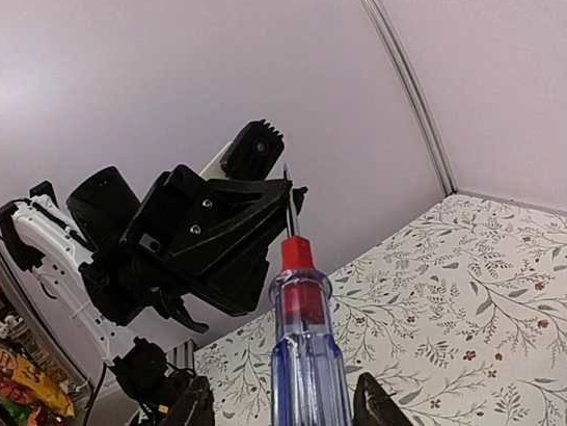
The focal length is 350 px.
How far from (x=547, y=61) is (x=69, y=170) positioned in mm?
886

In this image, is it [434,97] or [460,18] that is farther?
[434,97]

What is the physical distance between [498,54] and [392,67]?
0.984ft

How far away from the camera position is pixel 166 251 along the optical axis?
20.1cm

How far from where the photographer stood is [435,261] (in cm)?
59.7

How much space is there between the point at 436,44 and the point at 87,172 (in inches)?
29.80

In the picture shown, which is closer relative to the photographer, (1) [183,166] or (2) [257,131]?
(1) [183,166]

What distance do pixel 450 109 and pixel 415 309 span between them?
451mm

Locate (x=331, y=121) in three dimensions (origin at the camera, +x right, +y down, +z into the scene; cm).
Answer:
(10.5, -19.9, 74.9)

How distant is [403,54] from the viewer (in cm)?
73.7

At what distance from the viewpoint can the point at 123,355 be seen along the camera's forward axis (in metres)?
0.471

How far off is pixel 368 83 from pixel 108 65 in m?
0.562

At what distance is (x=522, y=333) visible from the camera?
35.7 centimetres

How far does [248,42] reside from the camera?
0.673m

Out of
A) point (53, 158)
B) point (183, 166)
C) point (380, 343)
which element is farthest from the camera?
point (53, 158)

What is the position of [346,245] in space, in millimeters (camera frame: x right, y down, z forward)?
(145, 76, 811)

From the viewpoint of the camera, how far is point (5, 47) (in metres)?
0.533

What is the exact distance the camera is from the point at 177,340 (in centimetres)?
75.1

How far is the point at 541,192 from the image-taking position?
21.94 inches

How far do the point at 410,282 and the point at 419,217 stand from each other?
317 mm

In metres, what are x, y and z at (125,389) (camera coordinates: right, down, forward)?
(-0.249, 0.279, 0.475)

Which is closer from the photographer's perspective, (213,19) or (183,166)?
(183,166)

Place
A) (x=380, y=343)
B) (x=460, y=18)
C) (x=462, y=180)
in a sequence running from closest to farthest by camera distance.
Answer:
1. (x=380, y=343)
2. (x=460, y=18)
3. (x=462, y=180)
